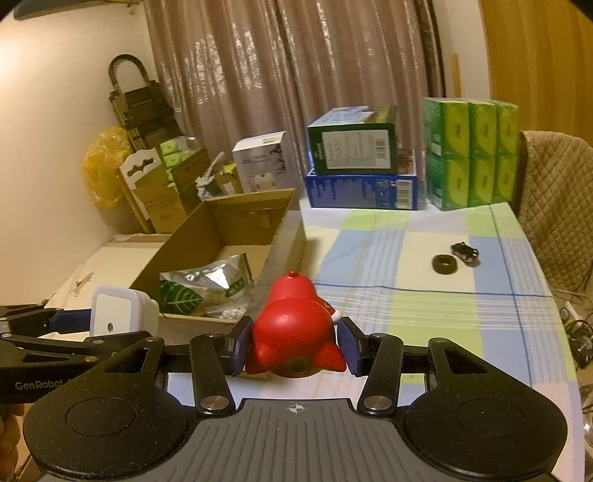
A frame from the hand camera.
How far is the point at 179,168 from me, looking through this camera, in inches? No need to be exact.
~49 inches
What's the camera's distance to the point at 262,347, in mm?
~118 millimetres
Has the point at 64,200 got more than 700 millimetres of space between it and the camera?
yep
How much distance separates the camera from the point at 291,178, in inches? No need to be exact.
~29 inches
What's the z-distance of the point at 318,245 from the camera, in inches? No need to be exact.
~23 inches
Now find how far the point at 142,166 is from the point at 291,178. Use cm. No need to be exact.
~120 centimetres
